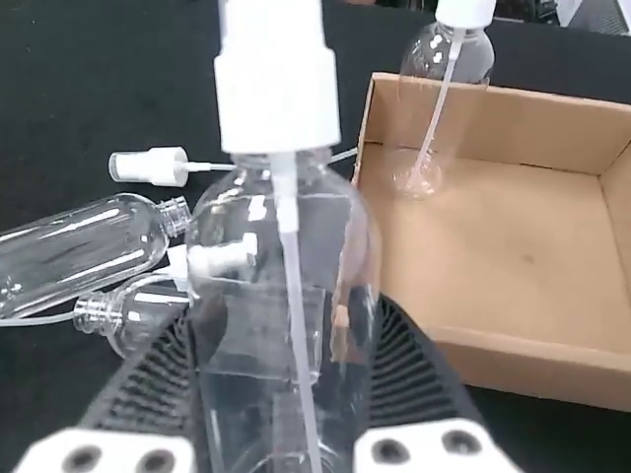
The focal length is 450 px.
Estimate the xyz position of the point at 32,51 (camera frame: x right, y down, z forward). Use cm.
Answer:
(-19.8, -12.8, 31.9)

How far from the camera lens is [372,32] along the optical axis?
32.2 cm

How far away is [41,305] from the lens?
223 millimetres

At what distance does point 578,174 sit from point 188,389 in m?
0.26

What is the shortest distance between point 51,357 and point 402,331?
18.4cm

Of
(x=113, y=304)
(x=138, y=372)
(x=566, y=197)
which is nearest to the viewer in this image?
(x=138, y=372)

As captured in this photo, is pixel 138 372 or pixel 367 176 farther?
pixel 367 176

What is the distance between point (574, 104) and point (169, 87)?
24.1cm

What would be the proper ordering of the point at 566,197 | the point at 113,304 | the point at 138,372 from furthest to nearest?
the point at 566,197 → the point at 113,304 → the point at 138,372

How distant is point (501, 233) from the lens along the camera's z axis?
248 mm

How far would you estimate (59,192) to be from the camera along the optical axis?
0.848ft

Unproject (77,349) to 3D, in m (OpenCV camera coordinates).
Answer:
(-0.111, 0.057, 0.216)

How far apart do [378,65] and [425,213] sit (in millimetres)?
115

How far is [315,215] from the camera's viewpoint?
9.6cm

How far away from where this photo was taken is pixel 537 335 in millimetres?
217

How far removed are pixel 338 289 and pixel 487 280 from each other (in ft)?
0.52

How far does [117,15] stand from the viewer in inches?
13.25

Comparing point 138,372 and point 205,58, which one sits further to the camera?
point 205,58

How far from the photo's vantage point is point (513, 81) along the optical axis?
0.30 metres

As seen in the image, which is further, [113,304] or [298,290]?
[113,304]

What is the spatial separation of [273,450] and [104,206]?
0.16 metres

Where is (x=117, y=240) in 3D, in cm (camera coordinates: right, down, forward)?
(-9.3, 0.5, 21.8)

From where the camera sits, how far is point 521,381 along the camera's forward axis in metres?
0.19
